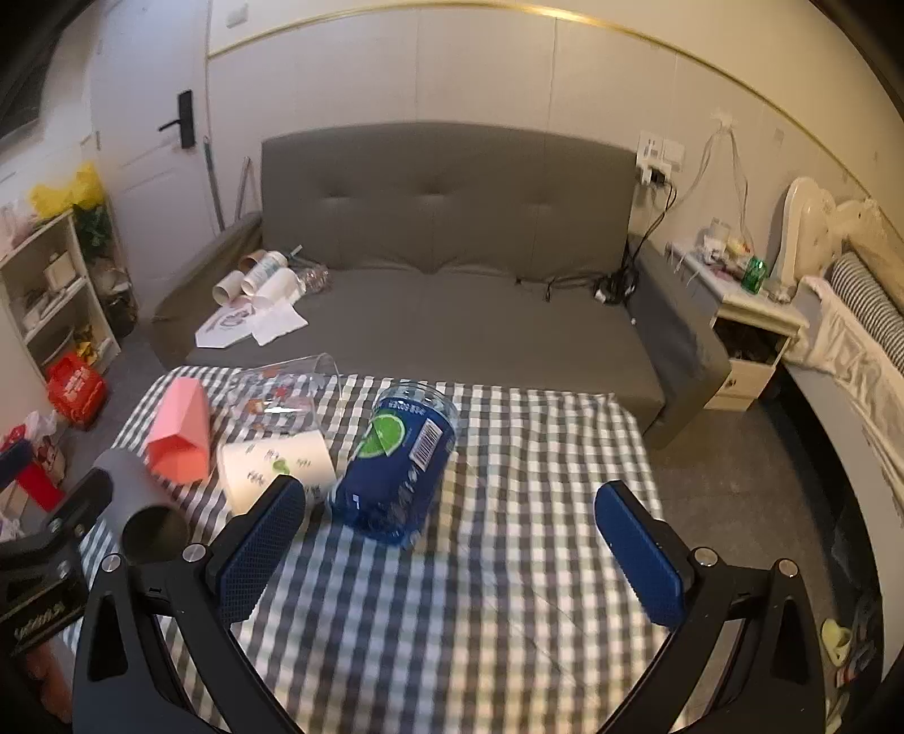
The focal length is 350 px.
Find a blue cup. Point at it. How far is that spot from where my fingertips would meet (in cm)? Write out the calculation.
Where the fingertips would meet: at (455, 475), depth ~ 12.9 cm
Blue cup: at (395, 462), depth ~ 21.5 cm
Ahead = object depth - fingertip depth = 21.5 - 12.9 = 8.6 cm
Right of the fingertips ~ -3.8 cm
Down from the fingertips ~ 1.6 cm
Straight-line distance = sqrt(ahead**2 + right**2 + down**2) = sqrt(8.6**2 + (-3.8)**2 + 1.6**2) = 9.5 cm
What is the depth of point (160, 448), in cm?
22.9
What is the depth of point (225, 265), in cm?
85.4
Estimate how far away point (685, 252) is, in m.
0.93
